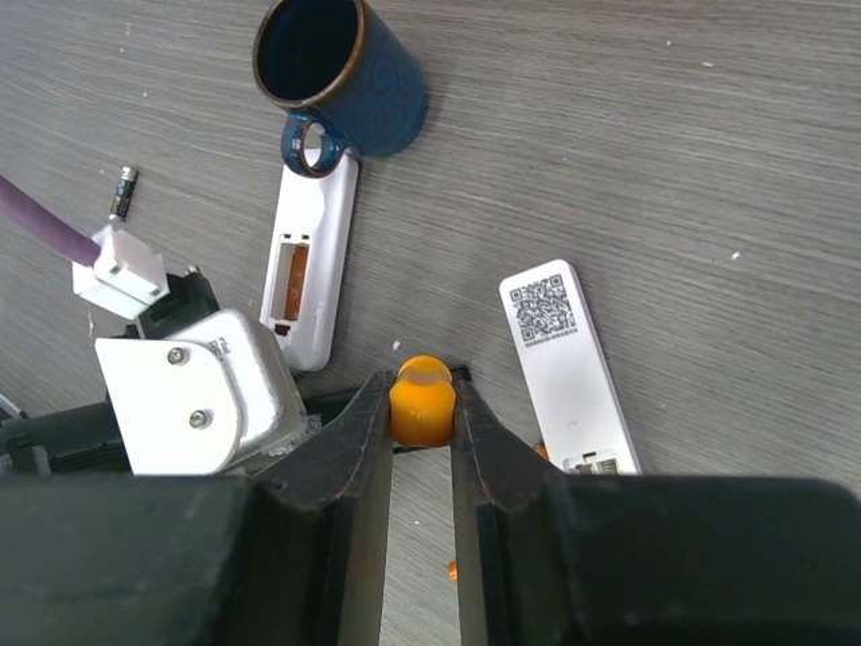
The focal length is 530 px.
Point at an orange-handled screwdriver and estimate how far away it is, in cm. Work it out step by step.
Position in the image: (423, 401)
Edges: (390, 401), (455, 401)
Size in the image = 455 - 390 = 65 px
Actual size ≈ 1.5 cm
Depth = focal length × actual size / size in the image = 530 × 1.5 / 65 = 12.2 cm
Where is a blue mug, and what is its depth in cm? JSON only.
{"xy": [343, 73], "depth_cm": 22.9}
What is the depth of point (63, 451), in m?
0.188
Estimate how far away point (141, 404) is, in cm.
14.6
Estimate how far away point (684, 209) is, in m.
0.240
